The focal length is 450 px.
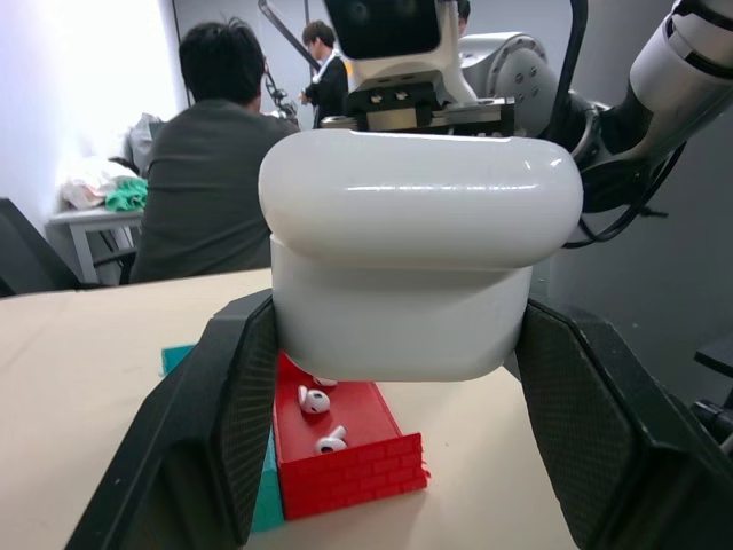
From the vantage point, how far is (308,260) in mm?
83

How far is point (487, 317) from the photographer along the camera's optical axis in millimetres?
86

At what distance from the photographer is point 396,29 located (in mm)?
172

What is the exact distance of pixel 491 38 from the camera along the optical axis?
26.0 centimetres

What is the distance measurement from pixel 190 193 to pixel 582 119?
82.4cm

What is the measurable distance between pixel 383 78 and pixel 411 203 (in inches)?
5.17

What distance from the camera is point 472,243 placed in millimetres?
75

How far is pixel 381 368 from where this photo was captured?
0.301 ft

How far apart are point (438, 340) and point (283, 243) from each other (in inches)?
1.38

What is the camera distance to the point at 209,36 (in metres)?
0.914

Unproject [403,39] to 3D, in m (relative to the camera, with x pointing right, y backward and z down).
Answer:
(0.015, -0.174, -0.092)

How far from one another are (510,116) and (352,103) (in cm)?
6.7

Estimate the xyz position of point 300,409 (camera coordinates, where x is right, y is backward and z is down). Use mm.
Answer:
(-48, -331, 97)

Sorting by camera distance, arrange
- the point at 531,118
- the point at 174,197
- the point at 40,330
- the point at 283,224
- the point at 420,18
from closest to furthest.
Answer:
1. the point at 283,224
2. the point at 420,18
3. the point at 531,118
4. the point at 40,330
5. the point at 174,197

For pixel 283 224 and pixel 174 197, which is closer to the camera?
pixel 283 224

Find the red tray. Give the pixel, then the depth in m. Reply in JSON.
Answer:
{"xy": [356, 453], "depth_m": 0.242}

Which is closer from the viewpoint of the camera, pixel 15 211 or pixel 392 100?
pixel 392 100

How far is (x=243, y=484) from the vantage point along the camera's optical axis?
6.9 centimetres
